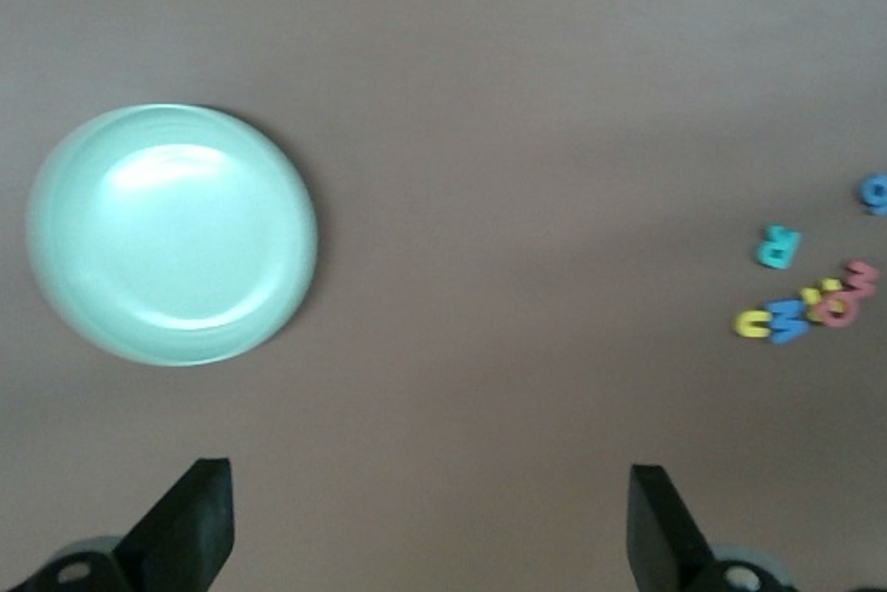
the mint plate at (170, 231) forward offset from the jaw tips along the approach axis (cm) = 36.0
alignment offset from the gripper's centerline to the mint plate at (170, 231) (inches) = left: 8.9, then up: 1.6
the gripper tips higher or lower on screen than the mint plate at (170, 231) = lower
